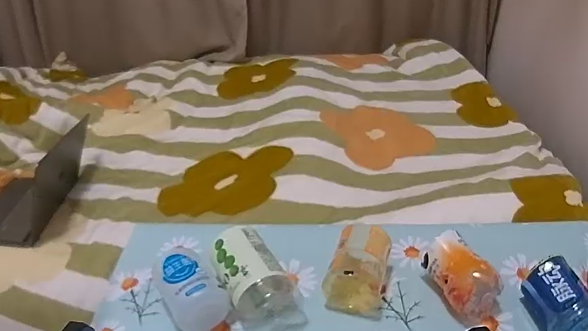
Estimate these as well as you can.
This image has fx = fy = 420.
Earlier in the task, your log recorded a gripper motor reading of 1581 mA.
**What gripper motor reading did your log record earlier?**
1581 mA

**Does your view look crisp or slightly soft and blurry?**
Slightly soft and blurry

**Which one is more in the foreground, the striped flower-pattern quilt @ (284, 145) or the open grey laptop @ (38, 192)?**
The open grey laptop

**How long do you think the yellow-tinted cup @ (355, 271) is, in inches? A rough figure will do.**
Around 4 inches

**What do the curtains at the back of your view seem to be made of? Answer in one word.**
Fabric

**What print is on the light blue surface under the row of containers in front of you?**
Daisy-like flowers

